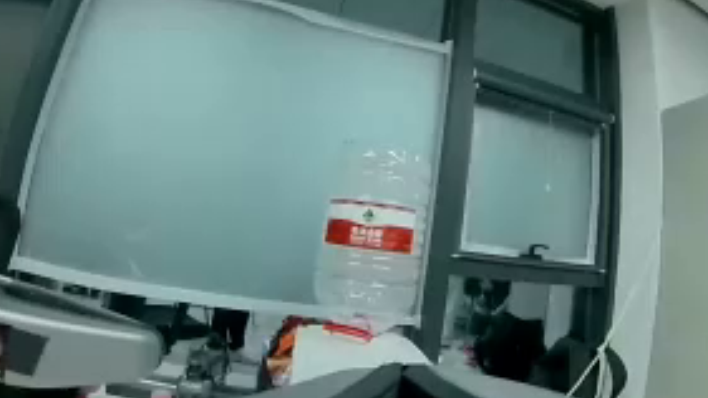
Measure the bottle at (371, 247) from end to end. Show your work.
Physical size ≈ 36.9 cm
Edge pixels: (362, 319), (384, 147)
Size in pixels = sqrt((384 - 362)^2 + (319 - 147)^2) = 173 px
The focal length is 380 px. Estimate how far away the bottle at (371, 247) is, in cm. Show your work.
Distance from the camera = focal length * physical size / size in pixels = 380 * 36.9 / 173 = 81.1 cm
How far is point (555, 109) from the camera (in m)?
1.712
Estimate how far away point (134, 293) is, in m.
1.181
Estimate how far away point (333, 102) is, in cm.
148.0
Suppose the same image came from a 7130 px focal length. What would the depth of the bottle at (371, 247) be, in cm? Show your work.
Distance from the camera = focal length * physical size / size in pixels = 7130 * 36.9 / 173 = 1520.8 cm
